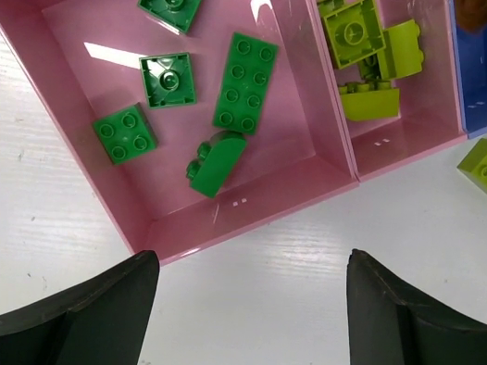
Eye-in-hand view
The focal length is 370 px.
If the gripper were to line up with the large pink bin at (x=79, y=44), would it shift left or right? left
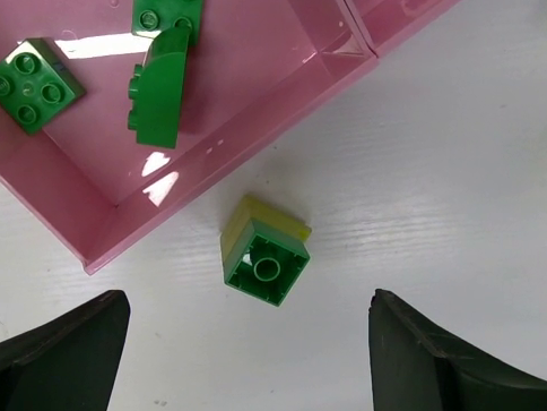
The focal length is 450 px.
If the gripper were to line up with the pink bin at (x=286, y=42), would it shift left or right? right
